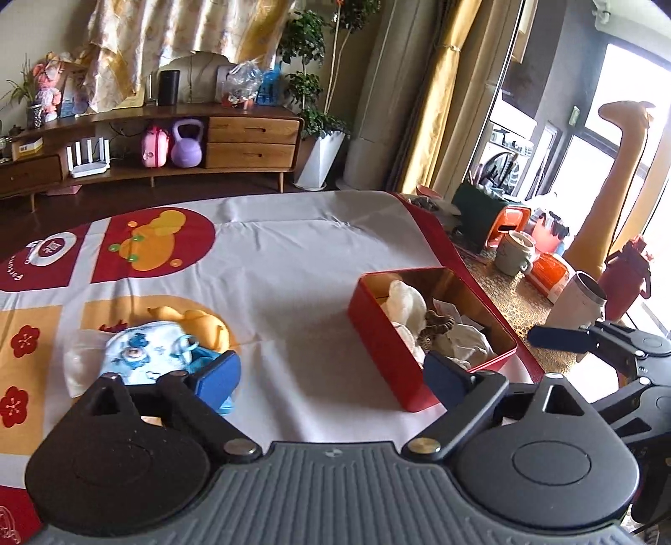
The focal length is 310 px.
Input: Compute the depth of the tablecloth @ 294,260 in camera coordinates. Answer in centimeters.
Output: 51.5 cm.
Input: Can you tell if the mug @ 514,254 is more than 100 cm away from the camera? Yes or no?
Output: No.
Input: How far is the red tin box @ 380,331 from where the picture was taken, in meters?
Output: 0.371 m.
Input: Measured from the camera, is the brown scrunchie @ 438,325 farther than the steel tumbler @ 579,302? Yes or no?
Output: No.
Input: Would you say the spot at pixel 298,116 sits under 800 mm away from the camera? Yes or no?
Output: No.
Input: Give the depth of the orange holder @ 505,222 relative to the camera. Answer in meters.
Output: 0.660 m.
